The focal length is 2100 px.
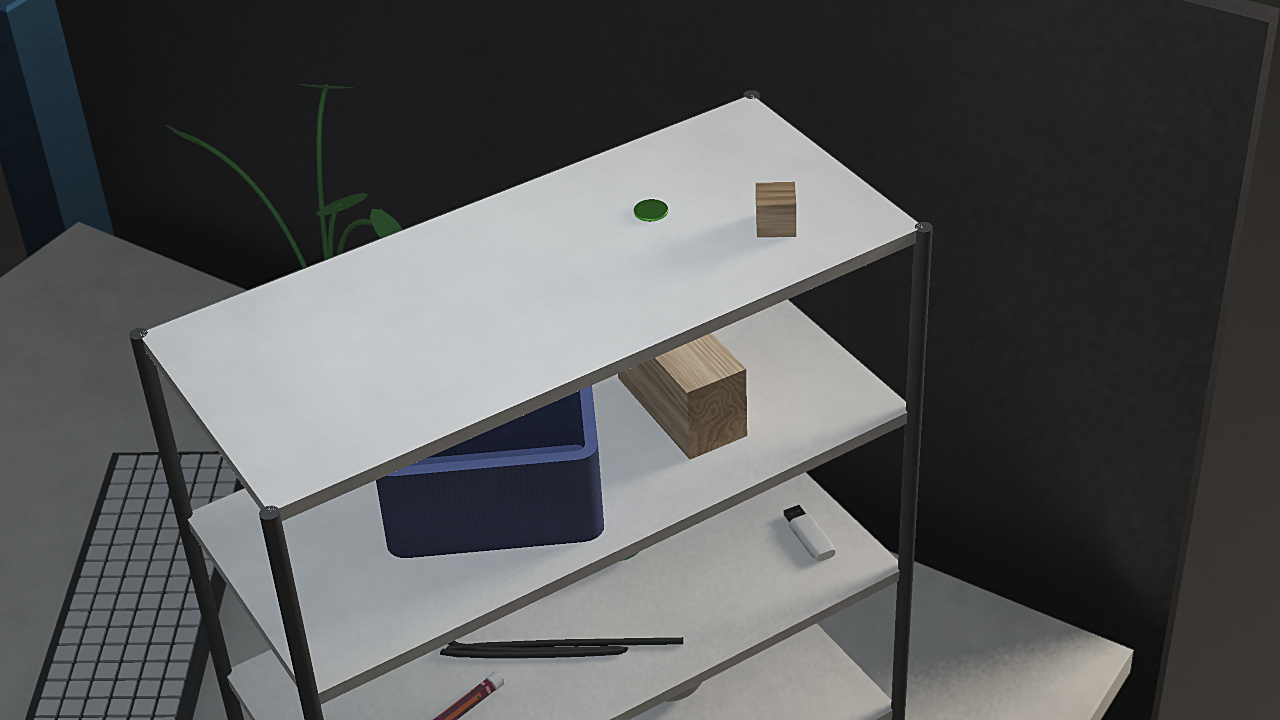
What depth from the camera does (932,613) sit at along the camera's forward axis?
1.71 metres

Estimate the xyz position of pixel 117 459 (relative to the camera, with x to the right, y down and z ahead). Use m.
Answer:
(-0.467, 0.089, 1.876)

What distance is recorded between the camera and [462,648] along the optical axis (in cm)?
131.6

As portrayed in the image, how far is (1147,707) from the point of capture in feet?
5.81

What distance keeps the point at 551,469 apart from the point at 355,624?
0.14m

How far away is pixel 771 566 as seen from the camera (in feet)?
4.48

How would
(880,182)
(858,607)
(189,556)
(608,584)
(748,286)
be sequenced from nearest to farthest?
(748,286) < (189,556) < (608,584) < (880,182) < (858,607)

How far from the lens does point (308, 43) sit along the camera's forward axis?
189.2 cm

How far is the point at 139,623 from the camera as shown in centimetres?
171.5

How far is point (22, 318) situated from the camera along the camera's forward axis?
2.06m

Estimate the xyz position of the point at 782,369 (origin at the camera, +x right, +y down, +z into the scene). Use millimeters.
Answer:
(89, 6, 1305)

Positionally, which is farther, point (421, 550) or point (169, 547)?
point (169, 547)

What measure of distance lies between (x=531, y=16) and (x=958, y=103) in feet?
1.26

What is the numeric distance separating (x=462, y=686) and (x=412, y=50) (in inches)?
27.86

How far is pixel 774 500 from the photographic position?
1412mm

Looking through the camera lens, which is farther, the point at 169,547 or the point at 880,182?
the point at 169,547

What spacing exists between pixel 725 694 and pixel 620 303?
41.9 cm
